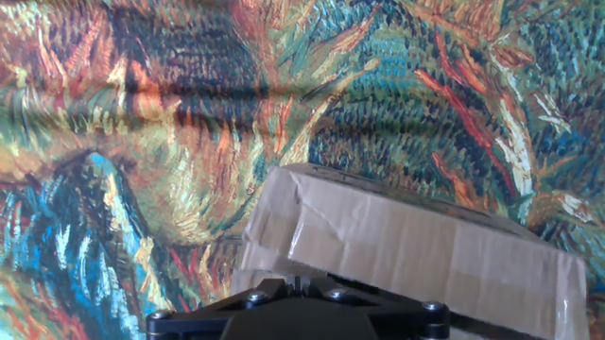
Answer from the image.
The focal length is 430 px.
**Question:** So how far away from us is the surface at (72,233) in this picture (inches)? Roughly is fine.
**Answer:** ~18 in.

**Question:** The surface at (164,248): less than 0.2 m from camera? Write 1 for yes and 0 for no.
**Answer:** 0

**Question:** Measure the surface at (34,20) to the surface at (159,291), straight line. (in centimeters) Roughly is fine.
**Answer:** ~31 cm.

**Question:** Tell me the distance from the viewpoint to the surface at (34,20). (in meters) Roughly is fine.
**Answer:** ~0.44 m.

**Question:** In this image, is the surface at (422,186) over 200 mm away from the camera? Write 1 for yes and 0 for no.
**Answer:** 1

